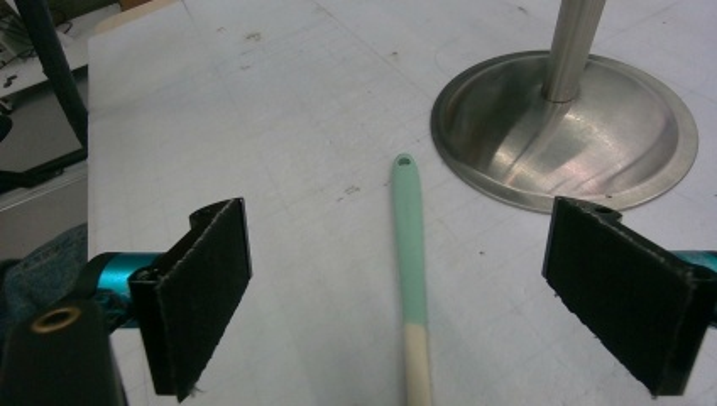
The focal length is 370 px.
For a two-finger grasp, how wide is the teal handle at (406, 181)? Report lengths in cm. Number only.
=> 1.4
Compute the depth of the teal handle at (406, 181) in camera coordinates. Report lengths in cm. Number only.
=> 21.3
